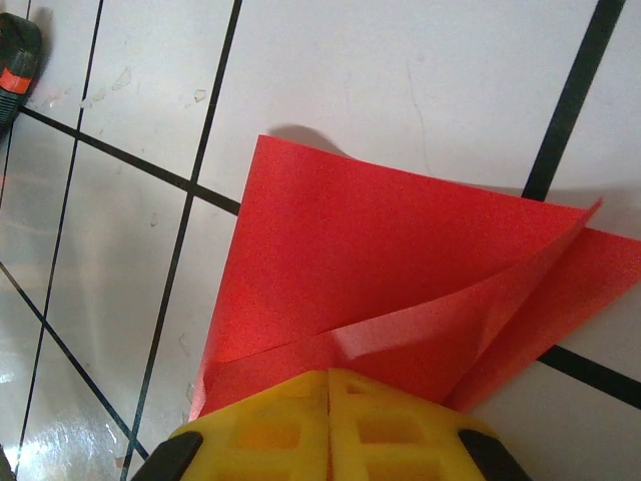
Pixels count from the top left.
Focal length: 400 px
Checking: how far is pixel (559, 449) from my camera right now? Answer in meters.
It's about 0.068 m away.
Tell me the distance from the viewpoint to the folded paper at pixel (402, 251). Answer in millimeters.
It's 84 mm away.
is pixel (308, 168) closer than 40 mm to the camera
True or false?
False.
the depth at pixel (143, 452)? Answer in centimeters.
I'd estimate 14.7 cm.
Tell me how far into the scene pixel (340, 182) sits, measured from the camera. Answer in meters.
0.094 m from the camera.
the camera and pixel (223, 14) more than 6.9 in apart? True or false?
False.
